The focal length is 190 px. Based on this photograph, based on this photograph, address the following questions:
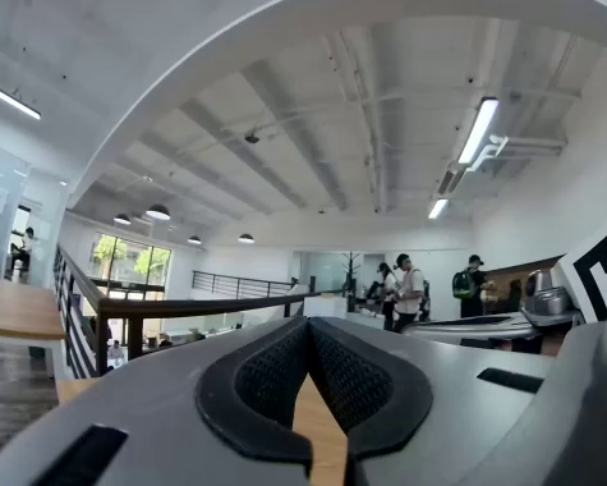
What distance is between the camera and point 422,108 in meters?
2.041

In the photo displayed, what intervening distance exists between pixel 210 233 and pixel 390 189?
6.247 m

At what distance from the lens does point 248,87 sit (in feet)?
7.159

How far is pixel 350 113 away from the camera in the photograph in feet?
7.908

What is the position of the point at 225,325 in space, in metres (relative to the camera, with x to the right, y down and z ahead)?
(-2.757, 2.987, 6.440)

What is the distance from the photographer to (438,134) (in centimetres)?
244.2

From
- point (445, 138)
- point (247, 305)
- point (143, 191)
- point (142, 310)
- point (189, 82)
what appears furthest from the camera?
point (143, 191)

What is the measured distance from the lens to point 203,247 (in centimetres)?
672.2

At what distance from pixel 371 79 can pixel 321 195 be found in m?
3.881

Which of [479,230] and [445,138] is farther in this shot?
[479,230]

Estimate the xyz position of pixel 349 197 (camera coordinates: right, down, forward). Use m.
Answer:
(1.317, -1.283, 5.309)

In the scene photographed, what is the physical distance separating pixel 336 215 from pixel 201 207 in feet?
14.490

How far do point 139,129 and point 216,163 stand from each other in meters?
3.139

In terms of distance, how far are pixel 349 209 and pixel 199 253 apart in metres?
5.515

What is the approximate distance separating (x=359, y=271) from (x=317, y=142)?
3847 millimetres

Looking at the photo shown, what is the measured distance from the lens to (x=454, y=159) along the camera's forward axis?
2.742m

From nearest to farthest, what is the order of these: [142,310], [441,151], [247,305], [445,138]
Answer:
[142,310] → [247,305] → [445,138] → [441,151]

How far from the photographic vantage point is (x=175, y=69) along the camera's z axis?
66.5 cm

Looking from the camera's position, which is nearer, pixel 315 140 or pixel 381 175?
pixel 315 140

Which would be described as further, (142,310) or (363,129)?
(363,129)

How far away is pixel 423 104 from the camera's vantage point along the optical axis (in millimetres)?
1971

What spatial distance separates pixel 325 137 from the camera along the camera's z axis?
3.058 meters

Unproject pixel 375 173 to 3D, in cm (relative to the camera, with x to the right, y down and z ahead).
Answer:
(142.7, -136.5, 354.1)
